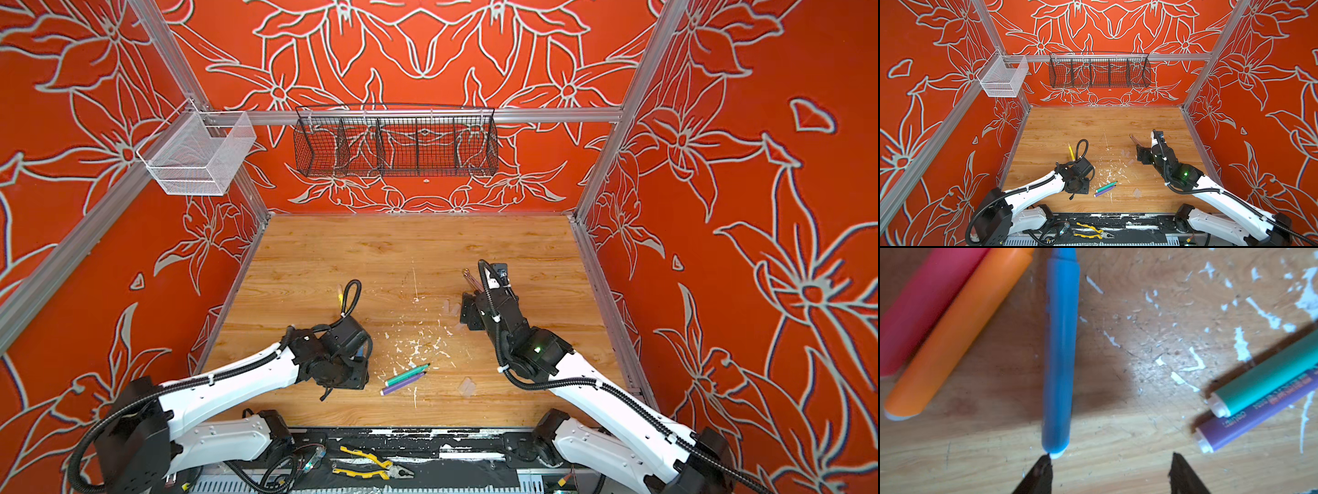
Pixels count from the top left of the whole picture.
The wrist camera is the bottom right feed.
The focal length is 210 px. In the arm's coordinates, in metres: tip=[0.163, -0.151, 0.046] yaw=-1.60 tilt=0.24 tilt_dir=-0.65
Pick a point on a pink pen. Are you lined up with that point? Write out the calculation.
Pink pen: pixel (938, 271)
Where the gripper would land: (1097, 417)
Gap right in the image ~ -0.066 m
Gap up in the image ~ 0.078 m
Image right, in the arm's axes = (cos(yaw), sin(yaw)) = (cos(-1.60), sin(-1.60)) = (-0.029, -1.000)
Image up, in the arm's axes = (-sin(yaw), cos(yaw)) = (1.000, -0.029)
Move = gap right * image right + gap up * image up = -0.066 * (-0.029, -1.000) + 0.078 * (1.000, -0.029) = (0.080, 0.064) m
New position = tip + move = (0.163, -0.151) + (0.080, 0.064) = (0.243, -0.087) m
Length of the move = sqrt(0.080**2 + 0.064**2) = 0.102 m
Lined up (within 0.02 m)? 0.102 >= 0.02, so no
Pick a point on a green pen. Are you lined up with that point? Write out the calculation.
Green pen: pixel (1304, 356)
Where the gripper would land: (1097, 417)
Gap right in the image ~ 0.121 m
Gap up in the image ~ 0.035 m
Image right, in the arm's axes = (cos(yaw), sin(yaw)) = (cos(-1.60), sin(-1.60)) = (-0.029, -1.000)
Image up, in the arm's axes = (-sin(yaw), cos(yaw)) = (1.000, -0.029)
Move = gap right * image right + gap up * image up = 0.121 * (-0.029, -1.000) + 0.035 * (1.000, -0.029) = (0.031, -0.122) m
New position = tip + move = (0.163, -0.151) + (0.031, -0.122) = (0.194, -0.273) m
Length of the move = sqrt(0.031**2 + (-0.122)**2) = 0.126 m
Lined up (within 0.02 m)? 0.126 >= 0.02, so no
